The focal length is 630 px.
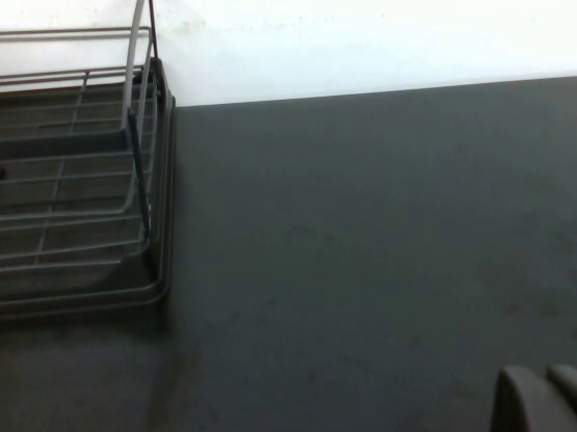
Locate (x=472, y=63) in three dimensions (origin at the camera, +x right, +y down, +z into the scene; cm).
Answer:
(19.0, -15.7, 66.5)

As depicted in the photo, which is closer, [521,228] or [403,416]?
[403,416]

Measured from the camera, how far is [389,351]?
388 millimetres

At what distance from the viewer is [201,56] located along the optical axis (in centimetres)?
62.8

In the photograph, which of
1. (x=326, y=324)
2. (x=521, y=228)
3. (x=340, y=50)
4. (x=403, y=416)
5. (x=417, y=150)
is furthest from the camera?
(x=340, y=50)

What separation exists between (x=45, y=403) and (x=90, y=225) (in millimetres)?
149

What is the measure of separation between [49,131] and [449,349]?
1.310 feet

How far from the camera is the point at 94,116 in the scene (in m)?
0.60

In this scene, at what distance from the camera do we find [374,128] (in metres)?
0.58

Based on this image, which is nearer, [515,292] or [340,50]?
[515,292]

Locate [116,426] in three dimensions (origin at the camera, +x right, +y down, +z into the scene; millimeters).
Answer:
(-96, 118, 351)

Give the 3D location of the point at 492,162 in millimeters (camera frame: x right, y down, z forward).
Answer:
(173, -45, 540)

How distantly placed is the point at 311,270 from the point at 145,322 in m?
0.12

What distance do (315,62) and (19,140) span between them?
14.39 inches

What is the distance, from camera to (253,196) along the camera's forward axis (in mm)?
508

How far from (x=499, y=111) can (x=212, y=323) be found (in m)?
0.36

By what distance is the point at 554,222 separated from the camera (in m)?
0.48

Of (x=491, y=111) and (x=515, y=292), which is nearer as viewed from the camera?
(x=515, y=292)

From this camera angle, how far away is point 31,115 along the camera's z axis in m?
0.60

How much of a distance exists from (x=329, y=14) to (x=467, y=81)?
6.66 inches

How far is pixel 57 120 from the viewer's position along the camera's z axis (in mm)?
590

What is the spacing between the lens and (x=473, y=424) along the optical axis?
35.0cm

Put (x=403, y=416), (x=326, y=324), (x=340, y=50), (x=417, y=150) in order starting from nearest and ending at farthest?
(x=403, y=416)
(x=326, y=324)
(x=417, y=150)
(x=340, y=50)
